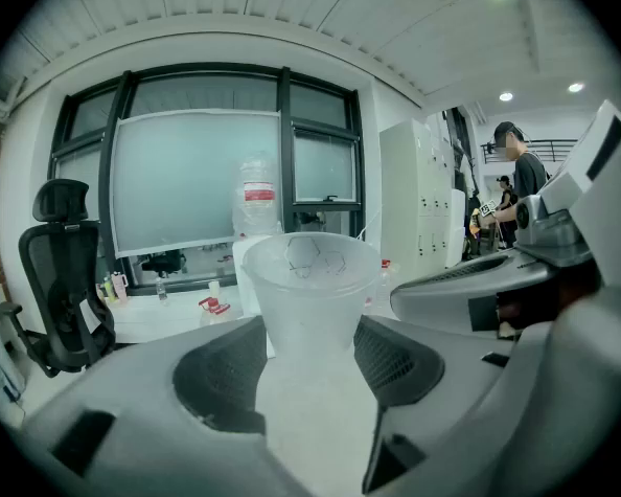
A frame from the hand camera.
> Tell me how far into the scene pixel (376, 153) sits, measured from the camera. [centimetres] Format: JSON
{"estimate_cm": 144}
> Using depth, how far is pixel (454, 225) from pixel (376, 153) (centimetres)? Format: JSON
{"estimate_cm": 134}
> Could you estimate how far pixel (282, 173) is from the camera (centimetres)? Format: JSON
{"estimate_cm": 131}
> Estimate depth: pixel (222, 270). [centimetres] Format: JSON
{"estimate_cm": 140}
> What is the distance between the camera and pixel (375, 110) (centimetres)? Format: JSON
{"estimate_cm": 128}
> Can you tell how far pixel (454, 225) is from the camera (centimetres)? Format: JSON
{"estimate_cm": 157}
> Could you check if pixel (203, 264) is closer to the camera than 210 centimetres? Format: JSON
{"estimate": true}
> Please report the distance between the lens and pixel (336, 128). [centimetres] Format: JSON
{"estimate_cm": 141}
